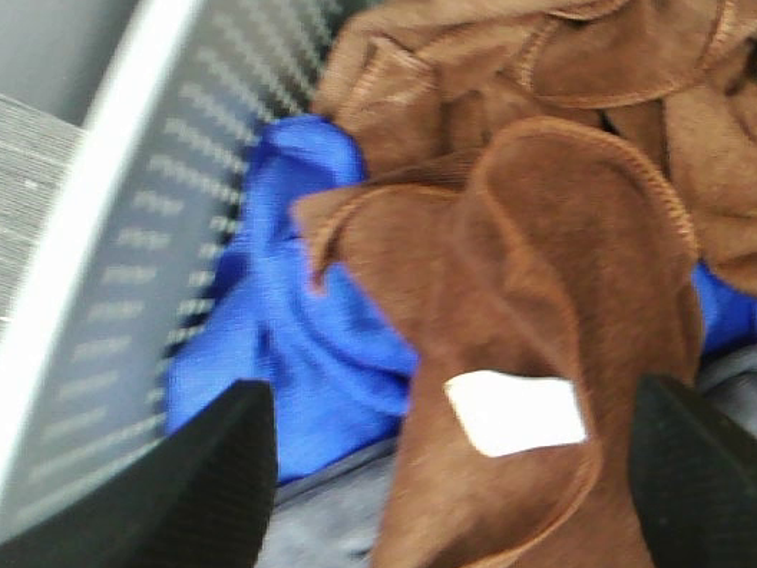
**Question:** From the grey basket at (210, 147), is the gripper toward the right or left edge of the image?
**Answer:** right

**Question:** In this view, is the reddish-brown towel at (569, 217) located to the left of the fingertips?
**Answer:** no

**Question:** Which side of the image would the blue cloth at (281, 346) move toward on its way to the reddish-brown towel at (569, 217), the left or the right?
**Answer:** right

**Question:** After a forward step of 6 cm, would the gripper's fingertips sit short of the reddish-brown towel at (569, 217)?
**Answer:** yes

**Question:** The blue cloth at (281, 346) is the goal: which vertical direction on screen gets the reddish-brown towel at (569, 217) there?
**Answer:** down

**Question:** Up or down in the image: which way must the blue cloth at (281, 346) move to reach the grey basket at (210, 147)?
**Answer:** up

